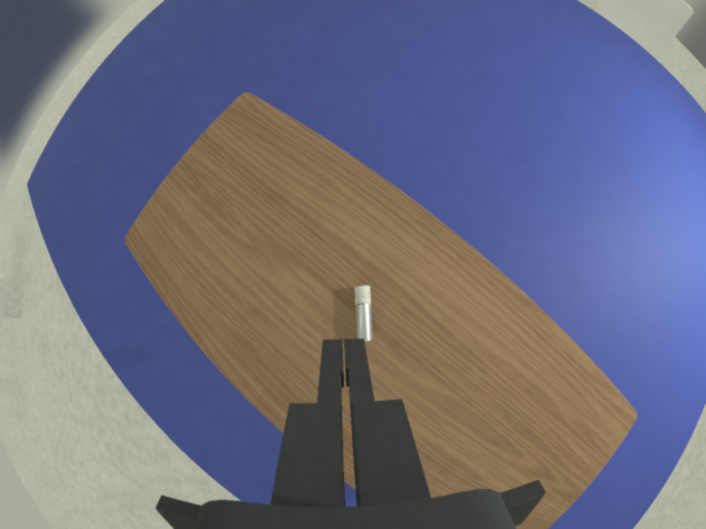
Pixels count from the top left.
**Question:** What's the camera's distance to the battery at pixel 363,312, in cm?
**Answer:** 25.7 centimetres

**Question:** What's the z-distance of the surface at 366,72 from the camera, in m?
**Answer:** 0.316 metres

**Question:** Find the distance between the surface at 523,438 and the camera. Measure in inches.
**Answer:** 9.1 inches

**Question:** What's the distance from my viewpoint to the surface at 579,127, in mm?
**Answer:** 275 millimetres

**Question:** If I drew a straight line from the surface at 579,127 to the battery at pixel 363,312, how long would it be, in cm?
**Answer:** 37.0 centimetres

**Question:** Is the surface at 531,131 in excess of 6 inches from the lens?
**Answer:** yep

